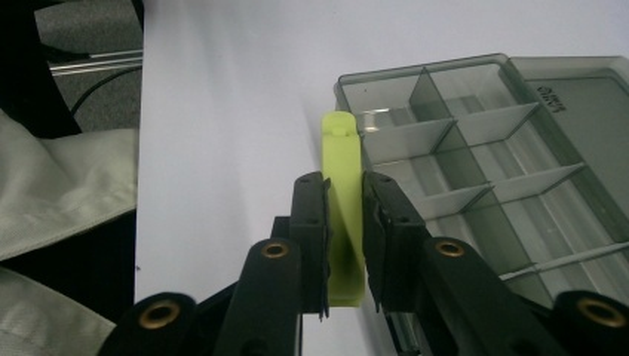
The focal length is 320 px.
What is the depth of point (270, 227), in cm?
21.0
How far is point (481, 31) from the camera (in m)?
0.311
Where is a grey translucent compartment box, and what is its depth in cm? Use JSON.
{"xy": [490, 149], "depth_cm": 24.4}
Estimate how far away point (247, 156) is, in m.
0.234
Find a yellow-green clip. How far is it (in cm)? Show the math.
Position in the image: (341, 215)
Opposite edges: (340, 111), (345, 305)
Apparent size = √((345 − 340)² + (305 − 111)²) = 194 px
Actual size ≈ 5.8 cm
Distance from the camera = focal length × actual size / apparent size = 320 × 5.8 / 194 = 9.6 cm
